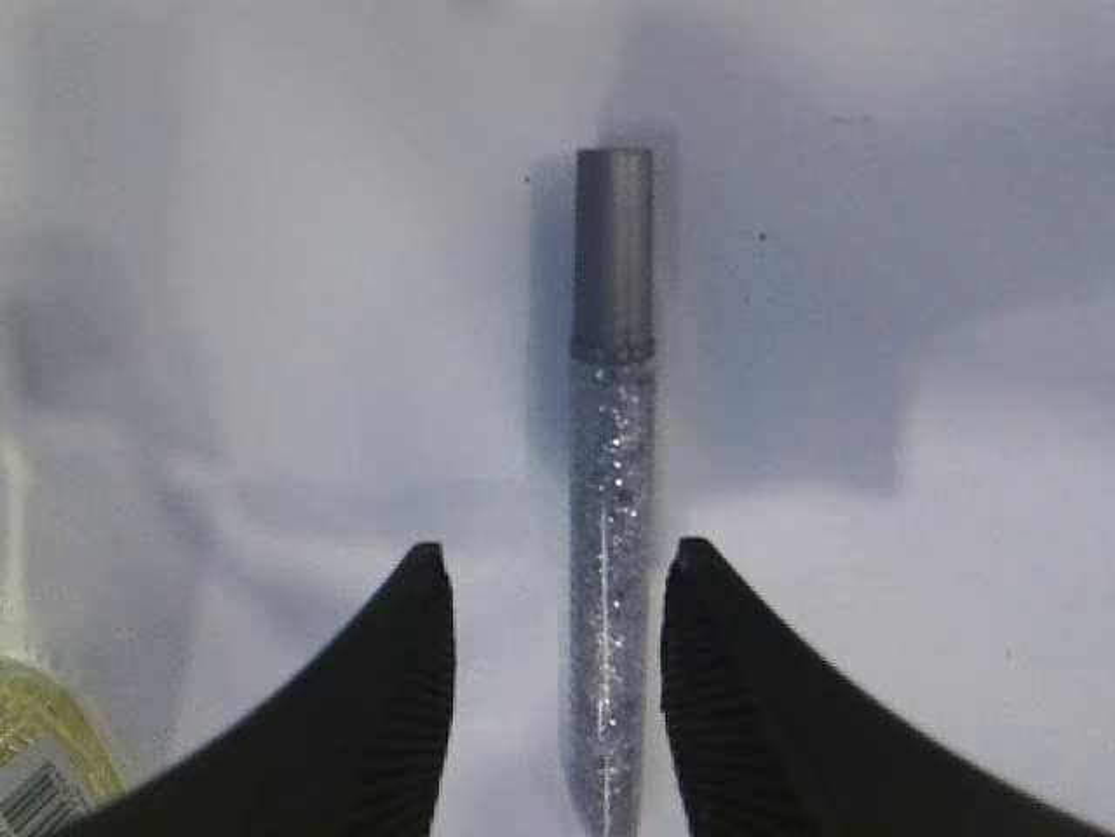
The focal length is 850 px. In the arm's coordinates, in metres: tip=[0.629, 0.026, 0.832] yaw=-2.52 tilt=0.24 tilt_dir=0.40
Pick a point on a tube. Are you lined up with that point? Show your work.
Tube: pixel (608, 525)
Where the gripper would land: (580, 494)
Gap right in the picture ≈ 0.005 m
Gap up in the picture ≈ -0.005 m
Picture right, in the arm's axes = (cos(yaw), sin(yaw)) = (cos(-2.52), sin(-2.52)) = (-0.813, -0.582)
Picture up, in the arm's axes = (-sin(yaw), cos(yaw)) = (0.582, -0.813)
Move = gap right * picture right + gap up * picture up = 0.005 * (-0.813, -0.582) + (-0.005) * (0.582, -0.813) = (-0.007, 0.001) m
New position = tip + move = (0.629, 0.026) + (-0.007, 0.001) = (0.622, 0.027) m
Distance to move = sqrt((-0.007)^2 + 0.001^2) = 0.007 m
Lined up (within 0.02 m)? 0.007 < 0.02, so yes
